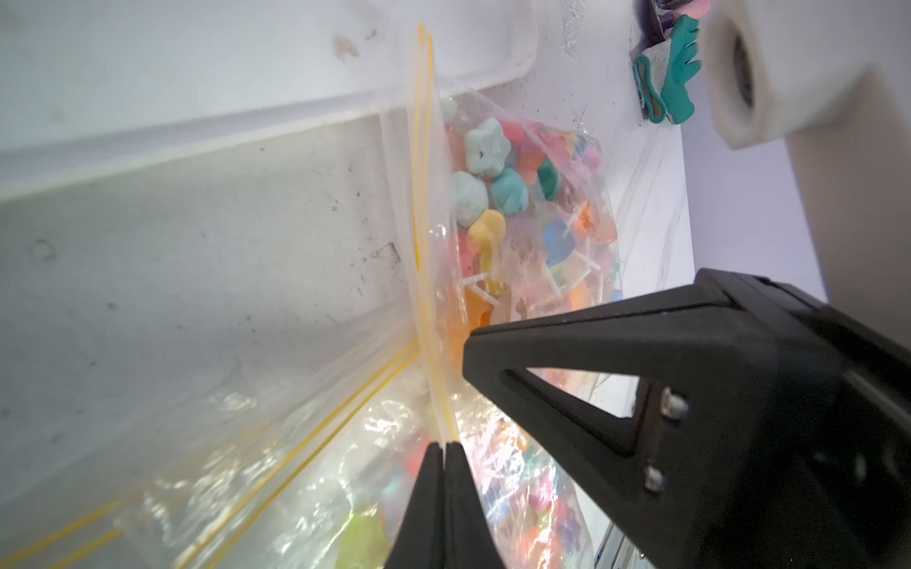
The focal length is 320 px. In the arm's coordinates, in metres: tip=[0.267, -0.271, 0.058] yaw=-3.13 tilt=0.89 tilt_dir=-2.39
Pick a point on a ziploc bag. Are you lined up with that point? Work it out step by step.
Ziploc bag: pixel (504, 220)
Going straight down, the gripper lands at: (380, 426)
Error right in the picture ≈ 0.051 m
Error up in the picture ≈ 0.081 m
Picture right, in the arm's axes = (cos(yaw), sin(yaw)) = (cos(-3.13), sin(-3.13)) = (-1.000, -0.012)
Picture up, in the arm's axes = (-sin(yaw), cos(yaw)) = (0.012, -1.000)
Move = error right * picture right + error up * picture up = 0.051 * (-1.000, -0.012) + 0.081 * (0.012, -1.000) = (-0.050, -0.082) m
Goal = tip + move = (0.267, -0.271) + (-0.050, -0.082) = (0.217, -0.353) m
Length of the move = sqrt((-0.050)^2 + (-0.082)^2) = 0.096 m
Lined up (within 0.02 m)? 0.096 >= 0.02, so no
